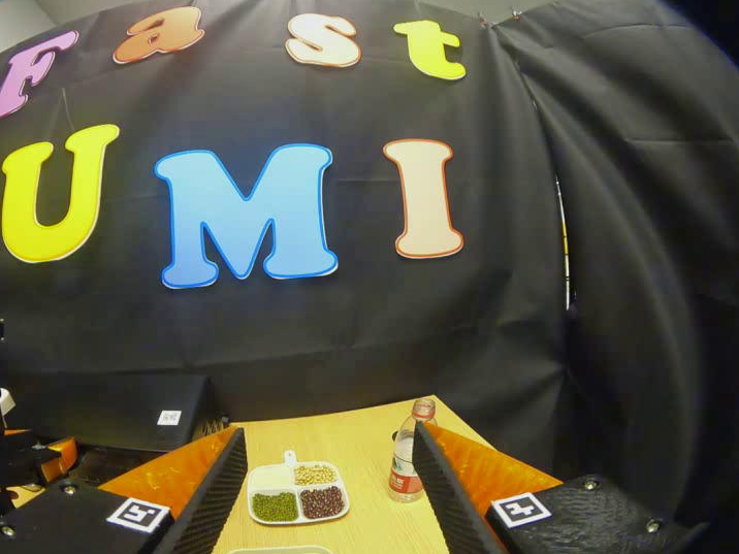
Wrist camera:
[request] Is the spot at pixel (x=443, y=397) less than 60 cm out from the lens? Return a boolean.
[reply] false
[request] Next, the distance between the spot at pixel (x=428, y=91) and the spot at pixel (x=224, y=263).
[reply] The distance is about 73 cm.
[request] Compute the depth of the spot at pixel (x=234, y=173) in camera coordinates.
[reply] 59 cm or so.
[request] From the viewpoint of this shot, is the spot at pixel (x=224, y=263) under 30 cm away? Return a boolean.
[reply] false
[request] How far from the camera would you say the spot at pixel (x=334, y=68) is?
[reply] Its depth is about 66 cm.
